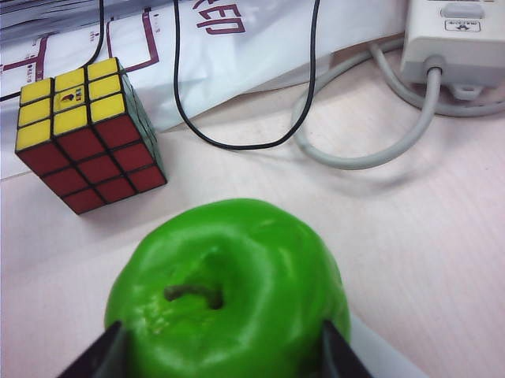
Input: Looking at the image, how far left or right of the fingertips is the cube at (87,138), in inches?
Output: left: 3.1 in
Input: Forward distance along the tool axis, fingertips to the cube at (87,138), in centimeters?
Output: 10.5 cm
